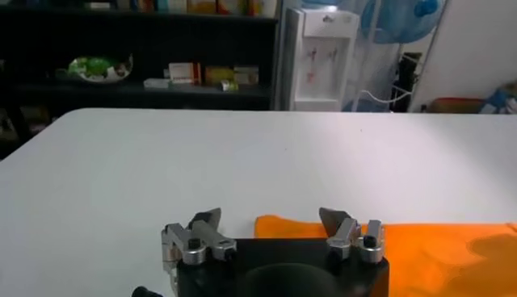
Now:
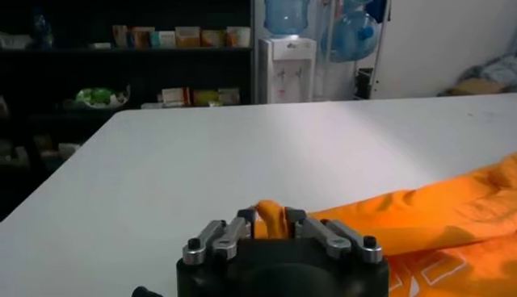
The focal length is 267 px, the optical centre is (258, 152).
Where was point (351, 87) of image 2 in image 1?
[392, 74]
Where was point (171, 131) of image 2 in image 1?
[139, 162]
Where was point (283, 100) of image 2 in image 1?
[312, 87]
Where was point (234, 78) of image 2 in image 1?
[254, 55]
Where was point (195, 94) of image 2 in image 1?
[207, 71]
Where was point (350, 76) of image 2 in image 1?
[392, 61]
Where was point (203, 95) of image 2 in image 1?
[217, 73]
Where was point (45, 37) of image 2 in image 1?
out of view
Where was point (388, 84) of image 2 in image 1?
[437, 76]
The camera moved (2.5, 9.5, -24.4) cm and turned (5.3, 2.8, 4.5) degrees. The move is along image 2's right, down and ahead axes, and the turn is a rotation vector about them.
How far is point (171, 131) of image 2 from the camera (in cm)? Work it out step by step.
Match in image 1: (139, 162)
Lens distortion: small
With the camera's turn undone = (139, 162) rotated by (-5.3, -2.8, -4.5) degrees = (124, 198)
Disparity in y = 198 − 131 = 67 px
Pixels from centre = 198 − 152 = 46 px
Depth = (focal length × move down − pixels from centre × move ahead) / disparity = (267 × 9.5 − 46 × (-24.4)) / 67 = (2536.5 − (-1122.4)) / 67 = 3658.9 / 67 = 54.6 cm
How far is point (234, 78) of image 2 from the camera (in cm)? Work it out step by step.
Match in image 1: (254, 55)
Lens distortion: small
With the camera's turn undone = (254, 55) rotated by (-5.3, -2.8, -4.5) degrees = (235, 83)
Disparity in y = 83 − 78 = 5 px, too small to triangulate
Estimated depth ≈ 187.0 cm
